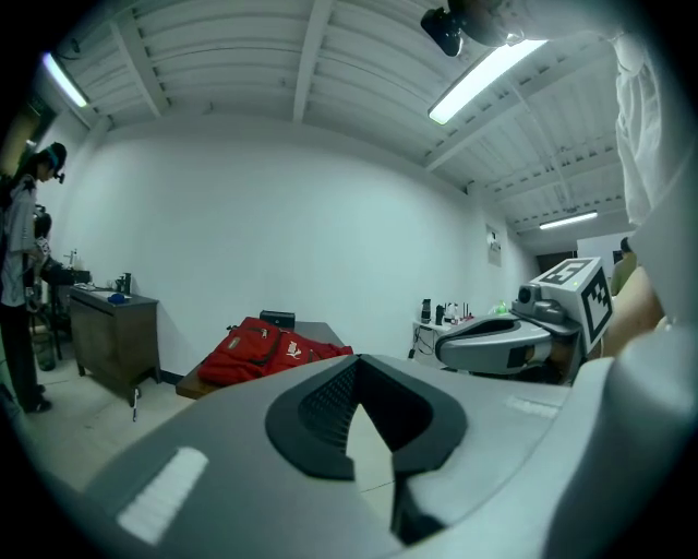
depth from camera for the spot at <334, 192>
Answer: 144.9cm
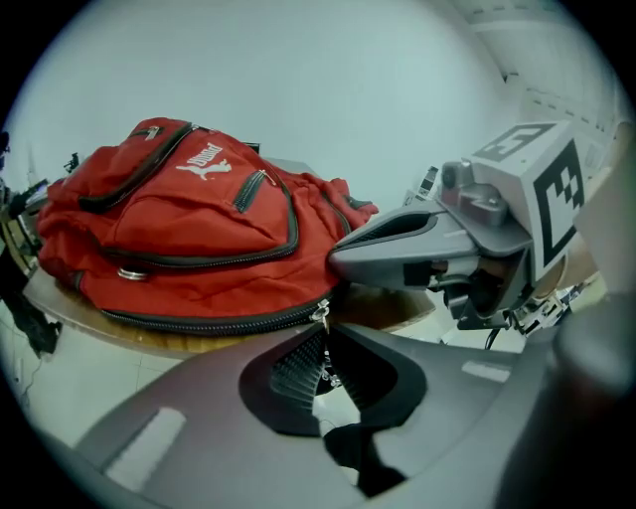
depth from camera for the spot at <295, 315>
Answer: 10.4cm
